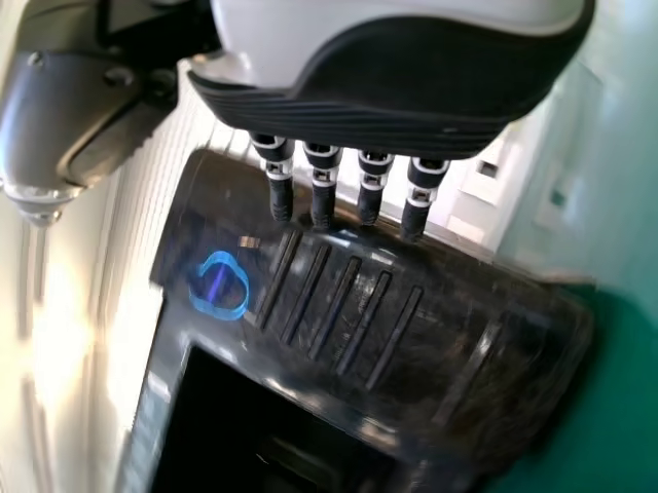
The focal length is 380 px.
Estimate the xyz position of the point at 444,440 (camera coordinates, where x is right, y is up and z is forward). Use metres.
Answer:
(0.056, -0.120, 0.182)

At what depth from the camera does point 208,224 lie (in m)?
0.21

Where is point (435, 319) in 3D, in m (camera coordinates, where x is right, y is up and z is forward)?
(0.047, -0.050, 0.184)

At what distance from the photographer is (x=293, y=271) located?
0.654ft

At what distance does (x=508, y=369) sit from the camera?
0.18 m

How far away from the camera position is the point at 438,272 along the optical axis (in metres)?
0.18

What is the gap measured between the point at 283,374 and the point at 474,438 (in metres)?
0.11

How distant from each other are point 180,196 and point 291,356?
0.12m

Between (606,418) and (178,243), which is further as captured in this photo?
(178,243)

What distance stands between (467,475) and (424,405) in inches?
2.57

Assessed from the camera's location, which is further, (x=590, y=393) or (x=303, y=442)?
(x=303, y=442)

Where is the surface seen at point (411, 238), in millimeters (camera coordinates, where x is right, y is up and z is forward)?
(35, -8, 188)

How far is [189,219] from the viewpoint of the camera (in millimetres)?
213

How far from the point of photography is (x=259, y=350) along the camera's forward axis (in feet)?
0.67

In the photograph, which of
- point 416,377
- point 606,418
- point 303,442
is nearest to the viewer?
point 606,418

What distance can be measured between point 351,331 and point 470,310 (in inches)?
2.46

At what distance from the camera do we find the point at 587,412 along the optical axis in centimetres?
15.2

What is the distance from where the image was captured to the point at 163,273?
0.22 m

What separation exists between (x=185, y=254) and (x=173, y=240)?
0.01 m

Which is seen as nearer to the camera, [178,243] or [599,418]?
[599,418]

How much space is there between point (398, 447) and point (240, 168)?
0.18m

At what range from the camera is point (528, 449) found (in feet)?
0.60

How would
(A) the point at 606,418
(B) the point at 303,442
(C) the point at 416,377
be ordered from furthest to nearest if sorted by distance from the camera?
1. (B) the point at 303,442
2. (C) the point at 416,377
3. (A) the point at 606,418
